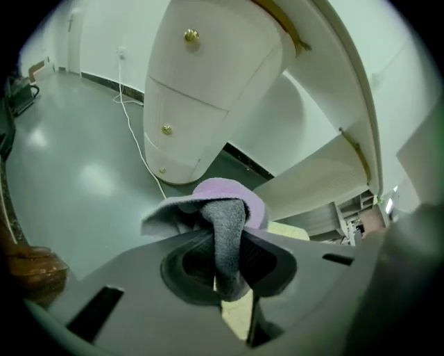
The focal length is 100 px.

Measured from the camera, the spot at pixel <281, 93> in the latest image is forty-nine centimetres away.
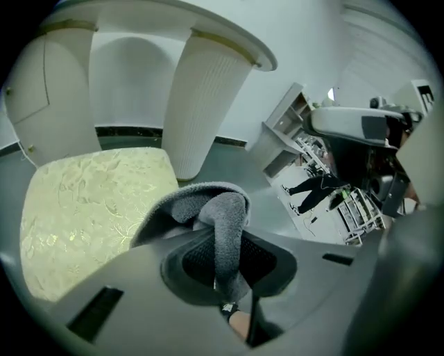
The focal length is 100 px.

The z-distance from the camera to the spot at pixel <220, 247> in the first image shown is eight centimetres.
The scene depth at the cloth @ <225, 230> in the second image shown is eight centimetres.
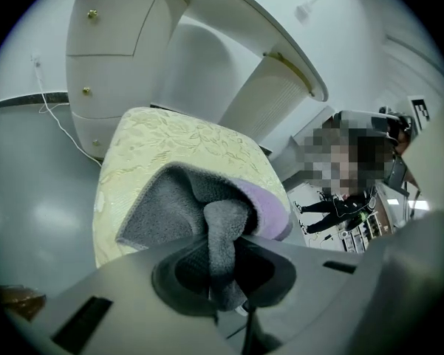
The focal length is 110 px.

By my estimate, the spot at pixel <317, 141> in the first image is sixty-three centimetres from the camera.
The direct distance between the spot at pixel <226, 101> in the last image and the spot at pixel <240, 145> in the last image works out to seventy-nine centimetres.
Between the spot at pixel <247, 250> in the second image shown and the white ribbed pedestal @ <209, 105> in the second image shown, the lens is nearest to the spot at pixel <247, 250> in the second image shown.
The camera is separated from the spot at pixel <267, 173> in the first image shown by one hundred one centimetres.
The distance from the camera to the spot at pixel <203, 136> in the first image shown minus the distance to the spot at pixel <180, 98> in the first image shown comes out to eleven centimetres.
